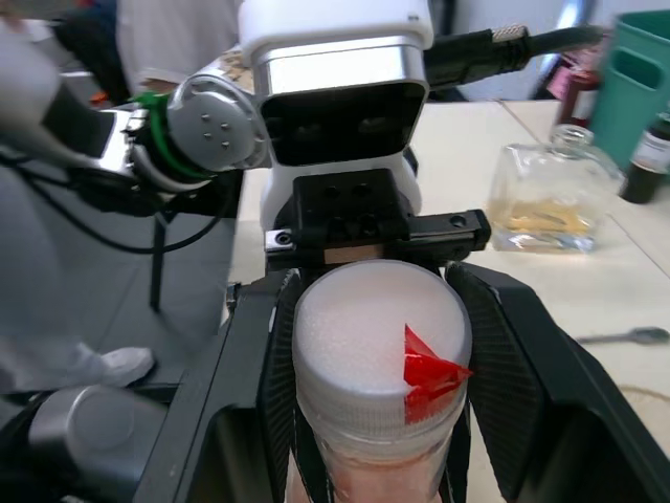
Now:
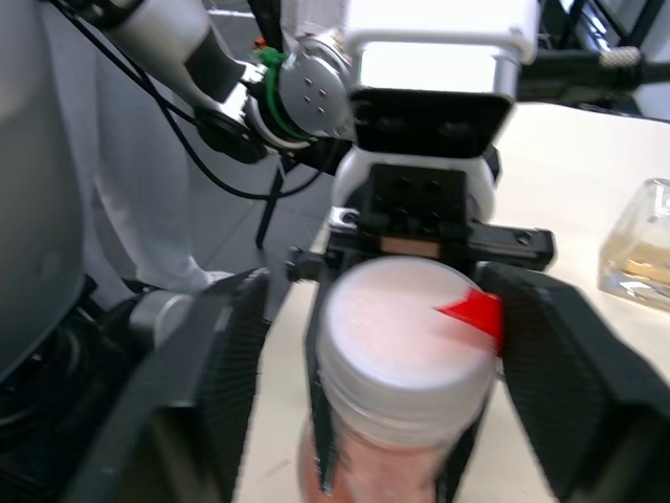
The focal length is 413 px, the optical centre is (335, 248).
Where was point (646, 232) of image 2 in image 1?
[519, 190]
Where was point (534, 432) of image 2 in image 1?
on the gripper
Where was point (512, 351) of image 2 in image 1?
on the gripper
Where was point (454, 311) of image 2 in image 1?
moved
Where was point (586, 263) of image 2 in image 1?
hidden
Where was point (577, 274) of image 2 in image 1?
hidden
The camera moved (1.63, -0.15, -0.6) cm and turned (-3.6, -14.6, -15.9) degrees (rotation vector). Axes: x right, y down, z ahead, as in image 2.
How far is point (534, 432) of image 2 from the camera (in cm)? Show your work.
Match in image 1: it moves with the camera, so can't triangulate
Depth by eye ≈ 7.8 cm
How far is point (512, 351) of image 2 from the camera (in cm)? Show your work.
Match in image 1: it moves with the camera, so can't triangulate
Depth by eye ≈ 8.4 cm
